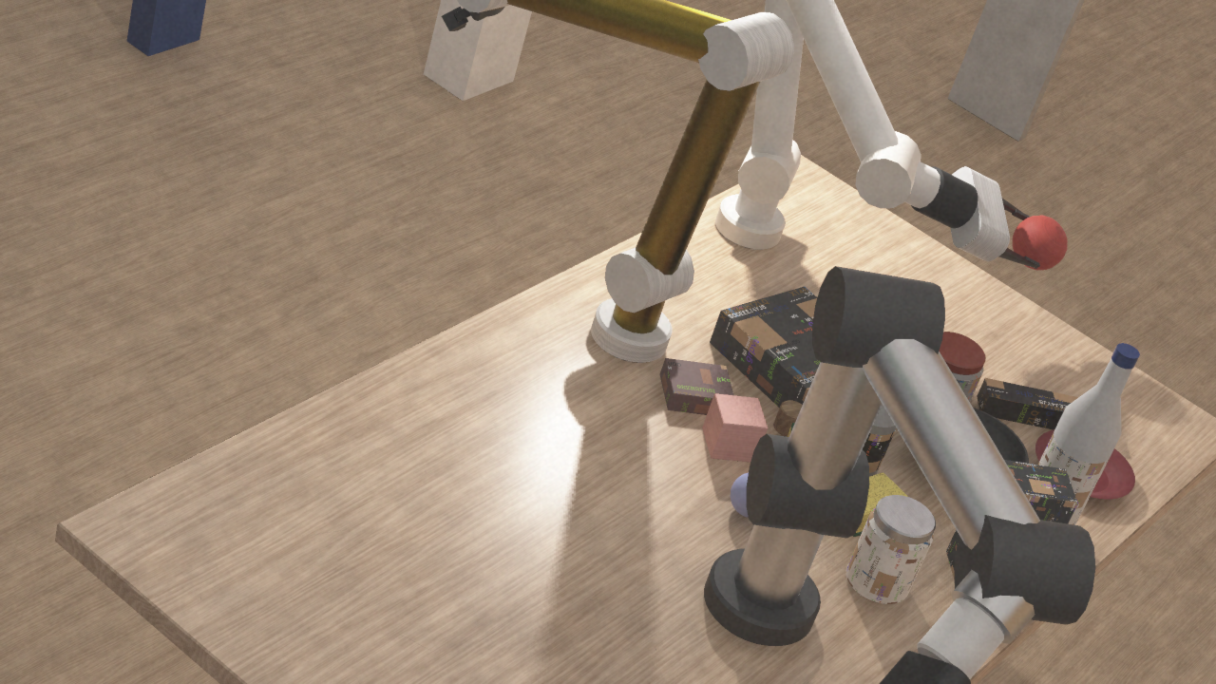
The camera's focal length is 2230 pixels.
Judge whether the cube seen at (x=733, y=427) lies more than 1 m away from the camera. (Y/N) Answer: Y
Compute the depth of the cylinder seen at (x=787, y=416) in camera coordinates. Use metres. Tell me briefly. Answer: Estimated at 2.91 m.
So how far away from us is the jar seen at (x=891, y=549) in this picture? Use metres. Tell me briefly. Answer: Roughly 2.65 m from the viewpoint.
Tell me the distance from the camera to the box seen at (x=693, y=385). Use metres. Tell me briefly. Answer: Somewhere near 2.92 m.
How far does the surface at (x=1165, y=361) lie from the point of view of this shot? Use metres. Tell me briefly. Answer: About 5.00 m.
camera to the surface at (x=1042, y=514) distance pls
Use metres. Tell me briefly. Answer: Its depth is about 2.71 m.
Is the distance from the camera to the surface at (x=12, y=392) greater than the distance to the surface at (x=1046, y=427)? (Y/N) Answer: Y
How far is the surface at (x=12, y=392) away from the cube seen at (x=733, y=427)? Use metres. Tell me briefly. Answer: Somewhere around 1.65 m.
